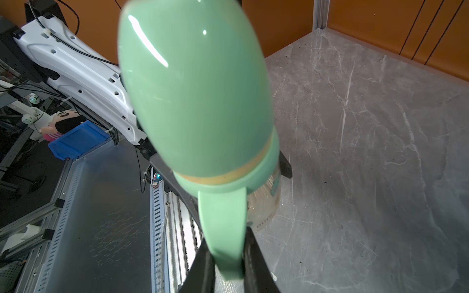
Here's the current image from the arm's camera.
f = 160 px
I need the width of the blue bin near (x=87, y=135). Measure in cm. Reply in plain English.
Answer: The estimated width of the blue bin near (x=87, y=135) is 11.8 cm.
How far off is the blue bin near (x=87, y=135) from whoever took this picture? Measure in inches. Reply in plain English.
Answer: In camera coordinates, the blue bin near (x=87, y=135) has a depth of 28.6 in.
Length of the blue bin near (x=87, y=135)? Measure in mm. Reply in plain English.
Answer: The true length of the blue bin near (x=87, y=135), not its pixel size, is 234 mm.
